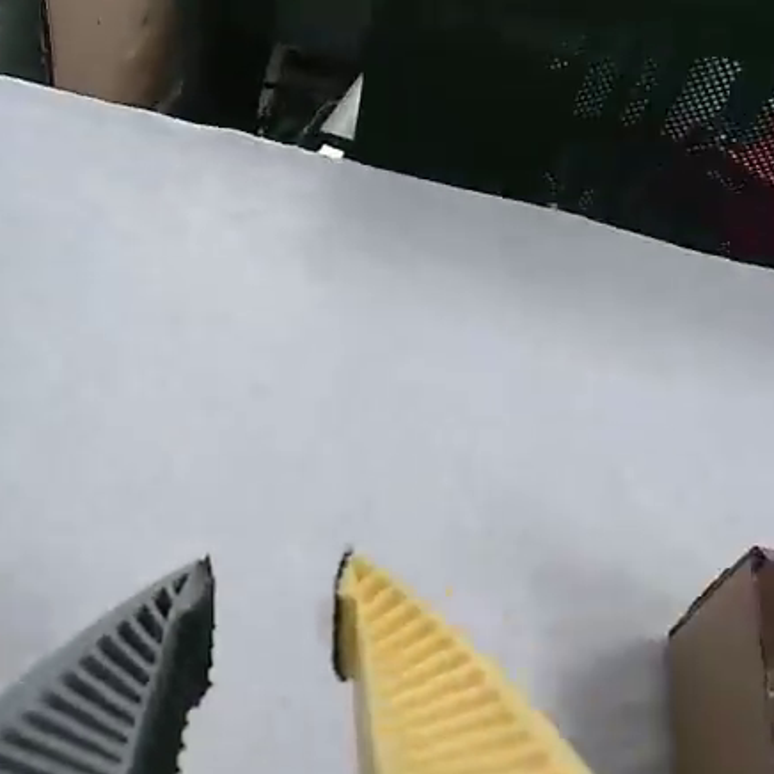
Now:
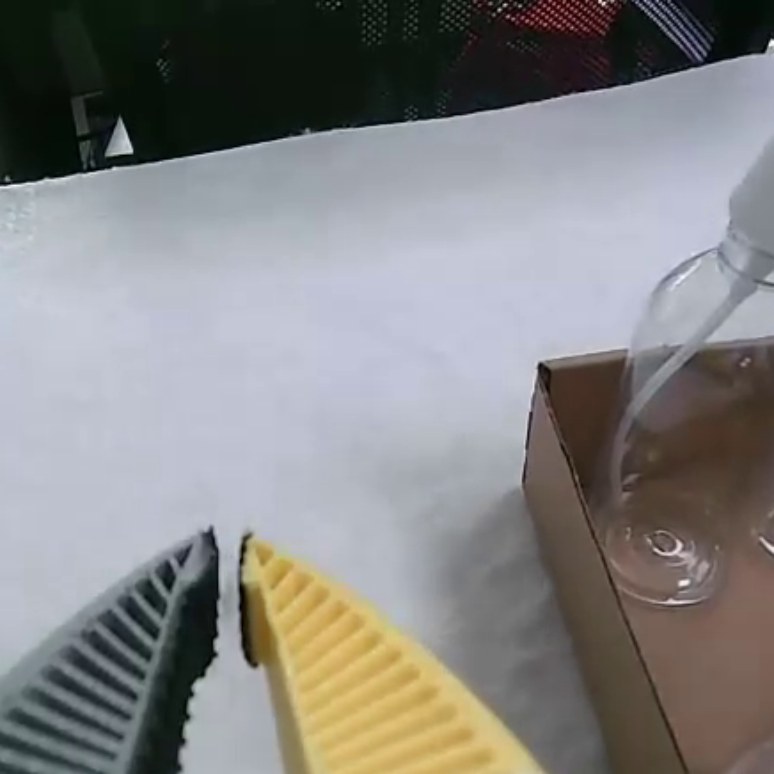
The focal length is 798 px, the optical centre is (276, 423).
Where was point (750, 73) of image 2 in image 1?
out of view
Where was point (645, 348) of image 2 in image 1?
out of view
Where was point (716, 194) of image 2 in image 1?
out of view
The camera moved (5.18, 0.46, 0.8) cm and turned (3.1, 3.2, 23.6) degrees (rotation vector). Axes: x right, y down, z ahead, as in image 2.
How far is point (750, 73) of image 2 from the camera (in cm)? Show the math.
Same point in image 1: out of view, so can't triangulate
Depth: about 43.0 cm
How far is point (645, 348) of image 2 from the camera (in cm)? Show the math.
Same point in image 1: out of view, so can't triangulate
Depth: about 17.9 cm
